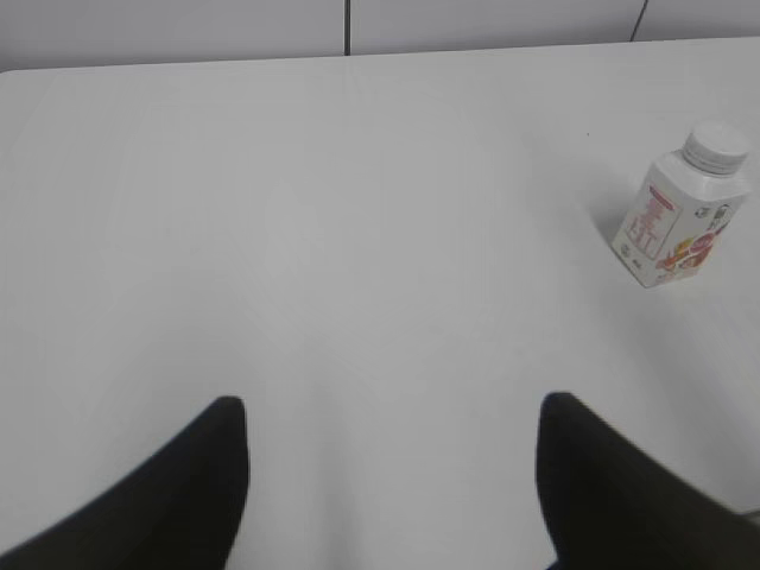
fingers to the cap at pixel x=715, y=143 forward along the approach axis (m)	0.32
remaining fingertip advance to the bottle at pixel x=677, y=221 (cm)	32
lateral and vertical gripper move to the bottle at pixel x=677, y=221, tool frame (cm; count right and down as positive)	(21, 5)
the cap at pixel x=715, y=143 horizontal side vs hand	right
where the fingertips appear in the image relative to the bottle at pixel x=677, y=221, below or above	below
